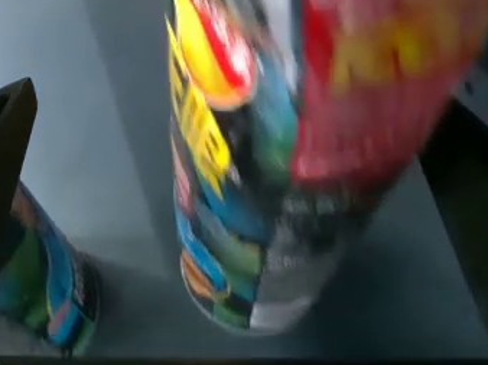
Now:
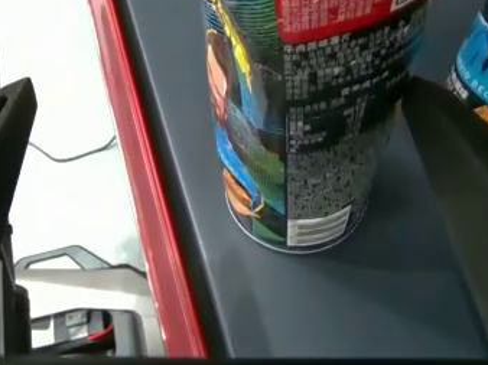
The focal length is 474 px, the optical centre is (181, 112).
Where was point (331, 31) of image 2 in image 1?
moved
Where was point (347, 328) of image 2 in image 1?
out of view
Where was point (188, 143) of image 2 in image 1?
out of view
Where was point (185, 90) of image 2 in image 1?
out of view
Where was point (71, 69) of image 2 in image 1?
out of view
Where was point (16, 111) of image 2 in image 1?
on the gripper
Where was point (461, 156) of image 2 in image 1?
on the gripper
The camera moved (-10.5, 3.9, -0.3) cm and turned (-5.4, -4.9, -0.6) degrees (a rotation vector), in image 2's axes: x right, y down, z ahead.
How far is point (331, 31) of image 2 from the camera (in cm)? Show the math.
In image 1: it moved, so can't triangulate
Estimated depth ~ 10.2 cm
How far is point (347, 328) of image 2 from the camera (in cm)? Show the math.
In image 1: out of view, so can't triangulate
Estimated depth ~ 19.1 cm
